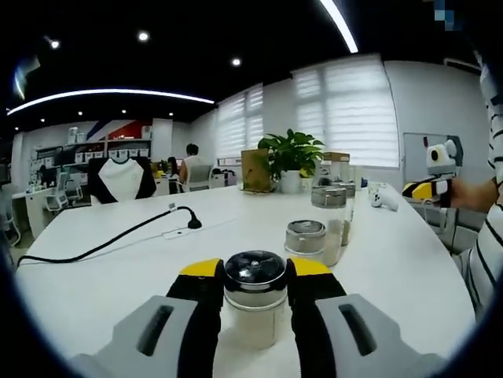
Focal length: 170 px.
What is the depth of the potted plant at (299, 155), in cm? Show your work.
True size ≈ 29.3 cm
Opposite edges: (270, 168), (319, 147)
Apparent size = √((319 - 270)² + (168 - 147)²) = 53 px
Distance = focal length × true size / apparent size = 170 × 29.3 / 53 = 94.0 cm
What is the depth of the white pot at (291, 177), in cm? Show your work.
True size ≈ 11.3 cm
Opposite edges: (280, 181), (300, 181)
Apparent size = 300 - 280 = 20 px
Distance = focal length × true size / apparent size = 170 × 11.3 / 20 = 96.1 cm
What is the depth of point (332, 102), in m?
2.138
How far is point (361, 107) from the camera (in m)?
1.838
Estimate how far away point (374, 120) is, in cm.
175.2
